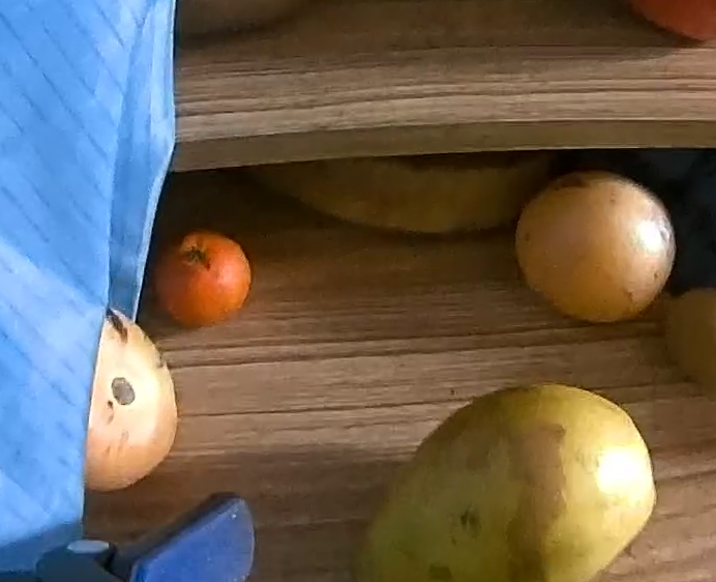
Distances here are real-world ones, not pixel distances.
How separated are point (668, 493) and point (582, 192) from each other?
8.8cm

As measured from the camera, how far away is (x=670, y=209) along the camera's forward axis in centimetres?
21.7

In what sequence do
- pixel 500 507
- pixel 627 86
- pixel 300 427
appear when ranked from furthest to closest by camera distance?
pixel 300 427 > pixel 627 86 > pixel 500 507

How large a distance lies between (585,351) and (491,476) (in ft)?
0.257

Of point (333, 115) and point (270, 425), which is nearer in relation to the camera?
point (333, 115)

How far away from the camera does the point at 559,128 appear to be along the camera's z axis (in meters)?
0.187

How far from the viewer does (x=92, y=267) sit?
0.161 meters

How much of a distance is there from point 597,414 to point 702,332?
0.062 metres

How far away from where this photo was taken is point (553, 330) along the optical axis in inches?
8.80

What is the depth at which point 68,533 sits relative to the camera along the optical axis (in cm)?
15.8

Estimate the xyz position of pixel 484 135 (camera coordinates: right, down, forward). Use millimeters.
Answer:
(31, -39, 189)

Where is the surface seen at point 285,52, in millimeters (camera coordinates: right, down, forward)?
(-21, -64, 201)

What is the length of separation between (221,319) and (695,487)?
0.146 meters

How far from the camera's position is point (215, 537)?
0.384 feet

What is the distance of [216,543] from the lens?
4.62 inches

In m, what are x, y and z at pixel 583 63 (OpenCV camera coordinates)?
(0.058, -0.061, 0.192)

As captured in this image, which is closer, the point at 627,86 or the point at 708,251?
the point at 627,86

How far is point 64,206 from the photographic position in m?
0.155

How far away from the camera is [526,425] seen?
157 millimetres

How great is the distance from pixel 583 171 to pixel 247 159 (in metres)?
0.096

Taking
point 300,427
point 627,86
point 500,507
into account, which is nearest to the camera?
point 500,507

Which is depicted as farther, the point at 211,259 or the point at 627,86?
the point at 211,259

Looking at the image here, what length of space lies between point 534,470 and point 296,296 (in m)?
0.107
